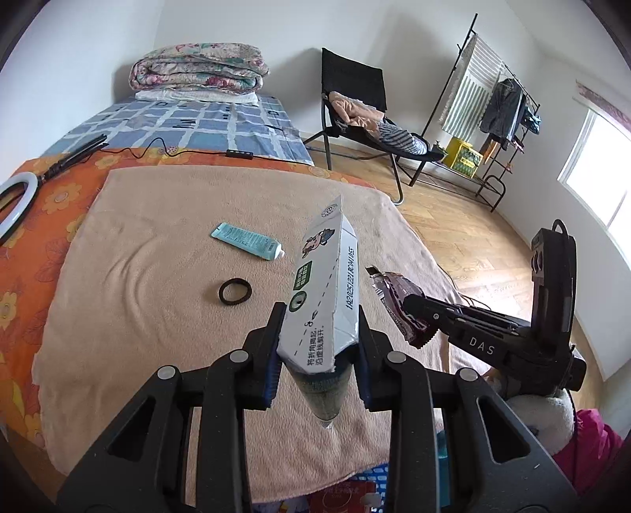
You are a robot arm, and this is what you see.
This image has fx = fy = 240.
Input: how far behind pixel x=237, y=368, depth-wise, is the white-and-green milk carton at x=323, y=300?
Output: approx. 2.5 centimetres
Input: Pixel x=427, y=72 is further than pixel x=208, y=199 by how much?
Output: approx. 111.7 centimetres
Input: Compare the depth of pixel x=488, y=82 and pixel x=118, y=310. Which is farther?
Output: pixel x=488, y=82
Input: How far off is pixel x=516, y=239 from whoever took this picture?
Output: approx. 195.0 centimetres
Input: How far off is pixel x=117, y=195 from whoever took this picture?
Output: approx. 30.4 centimetres
